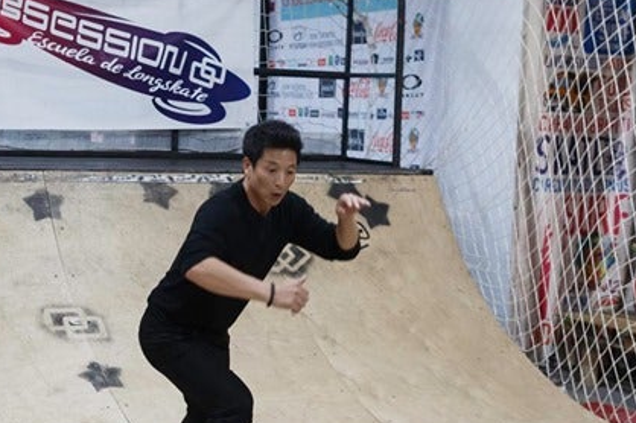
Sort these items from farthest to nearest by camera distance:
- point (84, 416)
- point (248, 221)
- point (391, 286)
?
point (391, 286)
point (84, 416)
point (248, 221)

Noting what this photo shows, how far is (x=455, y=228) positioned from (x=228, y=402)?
4.76 metres

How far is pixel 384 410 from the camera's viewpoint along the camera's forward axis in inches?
236

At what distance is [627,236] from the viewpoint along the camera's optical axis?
819 cm

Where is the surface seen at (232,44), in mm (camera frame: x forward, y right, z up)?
(7761, -518, 996)

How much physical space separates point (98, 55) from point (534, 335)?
3.17 meters

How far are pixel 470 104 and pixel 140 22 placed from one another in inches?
88.8

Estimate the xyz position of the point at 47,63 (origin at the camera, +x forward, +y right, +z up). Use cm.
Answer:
(715, -151, 83)

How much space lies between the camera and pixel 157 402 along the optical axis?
18.4 feet

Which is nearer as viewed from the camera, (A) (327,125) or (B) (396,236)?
(B) (396,236)

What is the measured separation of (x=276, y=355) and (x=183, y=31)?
2357mm

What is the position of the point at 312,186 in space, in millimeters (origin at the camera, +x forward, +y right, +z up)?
(7155, -32, 138)

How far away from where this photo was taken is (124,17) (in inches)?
291

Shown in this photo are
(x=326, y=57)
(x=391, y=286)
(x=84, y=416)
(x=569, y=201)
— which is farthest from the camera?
(x=326, y=57)

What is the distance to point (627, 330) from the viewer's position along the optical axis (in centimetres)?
741

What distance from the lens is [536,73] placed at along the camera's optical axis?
26.3 feet

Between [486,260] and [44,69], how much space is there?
9.93ft

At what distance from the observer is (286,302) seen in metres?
3.66

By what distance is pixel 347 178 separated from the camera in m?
7.35

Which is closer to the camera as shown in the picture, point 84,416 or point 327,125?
point 84,416

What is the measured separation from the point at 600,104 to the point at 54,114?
337cm

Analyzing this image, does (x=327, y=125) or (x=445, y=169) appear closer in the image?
(x=445, y=169)

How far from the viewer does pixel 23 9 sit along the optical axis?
705cm
